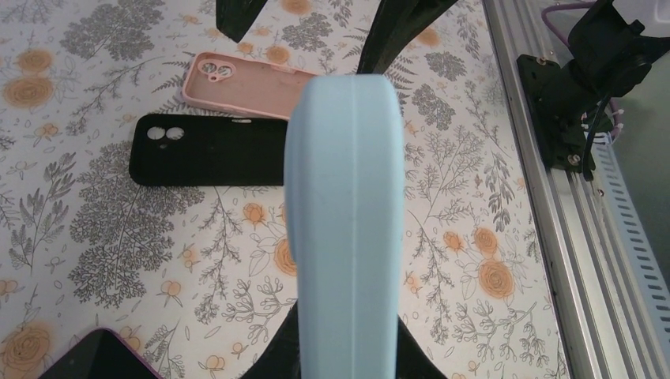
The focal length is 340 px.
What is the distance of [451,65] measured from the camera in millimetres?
489

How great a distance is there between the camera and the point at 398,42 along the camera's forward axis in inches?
6.32

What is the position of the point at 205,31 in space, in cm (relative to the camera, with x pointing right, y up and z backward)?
(-16.0, 19.2, -41.6)

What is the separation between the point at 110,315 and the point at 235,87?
25.2cm

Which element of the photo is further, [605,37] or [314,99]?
[605,37]

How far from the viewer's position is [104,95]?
34.6cm

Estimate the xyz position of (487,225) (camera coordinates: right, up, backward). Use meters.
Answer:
(0.165, -0.040, -0.374)

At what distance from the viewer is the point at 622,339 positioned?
0.34m

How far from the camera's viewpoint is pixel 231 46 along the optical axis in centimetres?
41.4

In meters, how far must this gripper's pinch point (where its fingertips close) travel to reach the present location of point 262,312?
0.21

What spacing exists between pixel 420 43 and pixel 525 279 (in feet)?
1.14

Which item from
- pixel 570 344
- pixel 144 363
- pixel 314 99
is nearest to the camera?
pixel 314 99

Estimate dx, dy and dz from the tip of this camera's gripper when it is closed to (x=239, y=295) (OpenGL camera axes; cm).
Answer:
(-8.3, -5.6, -19.1)

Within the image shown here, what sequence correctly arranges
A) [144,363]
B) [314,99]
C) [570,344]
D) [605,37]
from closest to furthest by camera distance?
[314,99], [144,363], [570,344], [605,37]

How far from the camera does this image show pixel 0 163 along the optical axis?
29.3 cm

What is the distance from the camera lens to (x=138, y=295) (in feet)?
0.89

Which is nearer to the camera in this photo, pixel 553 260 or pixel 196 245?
pixel 196 245

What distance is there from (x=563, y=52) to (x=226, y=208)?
0.59 metres

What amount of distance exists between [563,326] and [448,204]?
16.3 centimetres

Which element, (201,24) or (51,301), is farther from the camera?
(201,24)

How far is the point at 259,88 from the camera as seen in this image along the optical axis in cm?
38.9

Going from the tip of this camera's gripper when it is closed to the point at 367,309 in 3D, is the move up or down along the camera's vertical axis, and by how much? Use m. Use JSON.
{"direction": "up", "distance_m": 0.017}

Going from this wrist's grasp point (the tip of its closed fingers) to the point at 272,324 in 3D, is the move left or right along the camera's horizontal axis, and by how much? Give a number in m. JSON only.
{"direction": "left", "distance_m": 0.054}

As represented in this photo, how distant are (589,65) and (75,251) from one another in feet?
1.79

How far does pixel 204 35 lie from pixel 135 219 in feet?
0.79

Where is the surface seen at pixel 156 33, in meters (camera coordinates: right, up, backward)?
(-0.212, 0.182, -0.398)

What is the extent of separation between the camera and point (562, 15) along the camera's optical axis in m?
0.62
